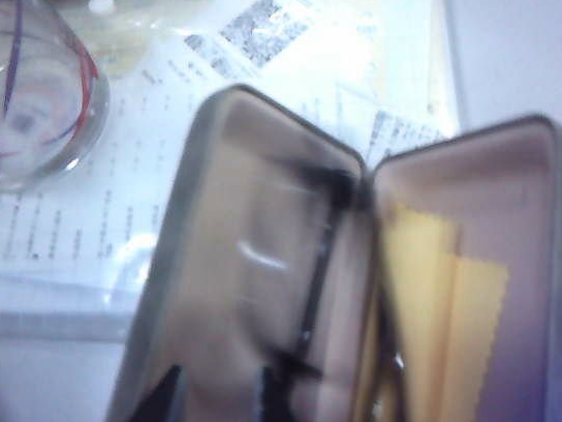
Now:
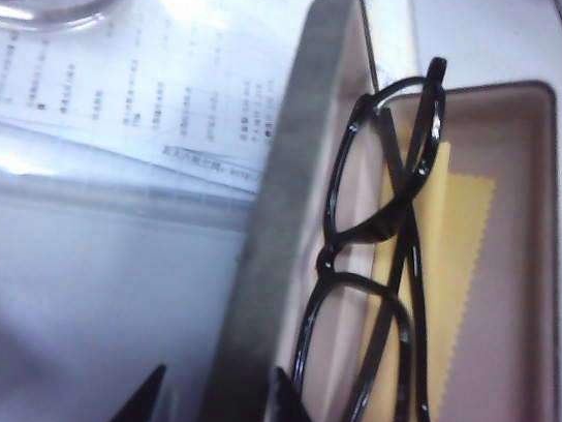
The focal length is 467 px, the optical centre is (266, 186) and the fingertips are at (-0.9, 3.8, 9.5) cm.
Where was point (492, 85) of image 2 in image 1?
[485, 127]
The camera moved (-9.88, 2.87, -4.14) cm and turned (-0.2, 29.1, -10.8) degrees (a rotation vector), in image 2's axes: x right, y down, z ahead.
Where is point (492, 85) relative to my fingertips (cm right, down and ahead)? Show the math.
Same point in image 1: (485, 127)
Lens distortion: small
With the camera's turn undone = (485, 127) rotated by (0.2, -29.1, 10.8) degrees = (241, 148)
Parallax in x = 241 − 492 = -251 px
Pixels from centre = 241 − 266 = -25 px
Depth = (focal length × move right − pixels from centre × move ahead) / parallax = (467 × (-9.88) − (-25) × (-4.14)) / (-251) = (-4613.96 − 103.5) / (-251) = -4717.46 / (-251) = 18.8 cm
Right of the camera = (x − centre x) × depth / focal length = (492 − 266) × 18.8 / 467 = 9.1 cm
Down from the camera = (y − centre y) × depth / focal length = (85 − 186) × 18.8 / 467 = -4.1 cm
Offset = (right, down, depth) − fingertips = (9.1, -4.1, 18.8) − (-0.9, 3.8, 9.5) = (10.0, -7.9, 9.3) cm
Between the fingers? no
